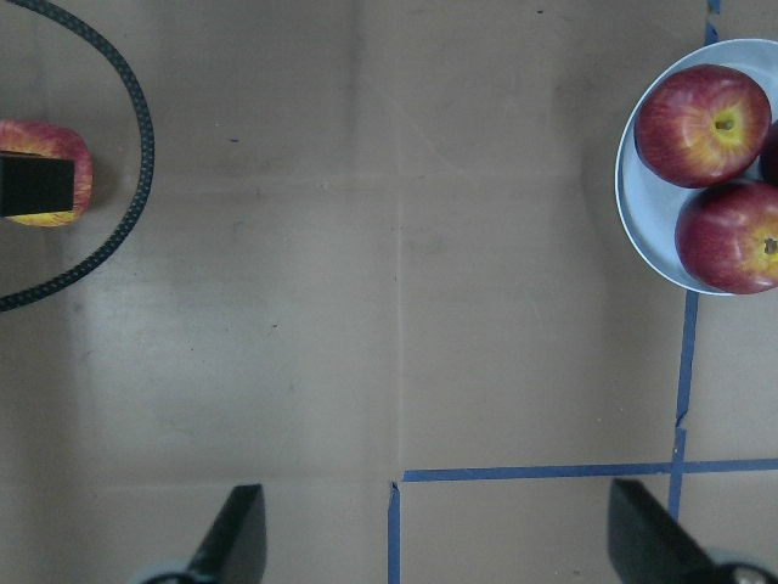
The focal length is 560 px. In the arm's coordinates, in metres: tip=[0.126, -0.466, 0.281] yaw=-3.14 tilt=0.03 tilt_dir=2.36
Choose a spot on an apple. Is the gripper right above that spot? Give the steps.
Apple: pixel (703, 121)
Where the gripper would land: (399, 324)
Offset right in the picture ≈ 0.190 m
Offset up in the picture ≈ 0.140 m
Picture right, in the arm's axes = (cos(yaw), sin(yaw)) = (cos(-3.14), sin(-3.14)) = (-1.000, -0.002)
Picture up, in the arm's axes = (-sin(yaw), cos(yaw)) = (0.002, -1.000)
Move = offset right × picture right + offset up × picture up = 0.190 × (-1.000, -0.002) + 0.140 × (0.002, -1.000) = (-0.190, -0.140) m
Goal = tip + move = (0.126, -0.466) + (-0.190, -0.140) = (-0.064, -0.606) m
Length of the move = √((-0.190)² + (-0.140)²) = 0.236 m
Lined up (within 0.02 m)? 0.236 ≥ 0.02, so no
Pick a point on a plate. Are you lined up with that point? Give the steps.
Plate: pixel (649, 201)
Where the gripper would land: (399, 324)
Offset right in the picture ≈ 0.190 m
Offset up in the picture ≈ 0.093 m
Picture right, in the arm's axes = (cos(yaw), sin(yaw)) = (cos(-3.14), sin(-3.14)) = (-1.000, -0.002)
Picture up, in the arm's axes = (-sin(yaw), cos(yaw)) = (0.002, -1.000)
Move = offset right × picture right + offset up × picture up = 0.190 × (-1.000, -0.002) + 0.093 × (0.002, -1.000) = (-0.190, -0.093) m
Goal = tip + move = (0.126, -0.466) + (-0.190, -0.093) = (-0.064, -0.559) m
Length of the move = √((-0.190)² + (-0.093)²) = 0.212 m
Lined up (within 0.02 m)? 0.212 ≥ 0.02, so no
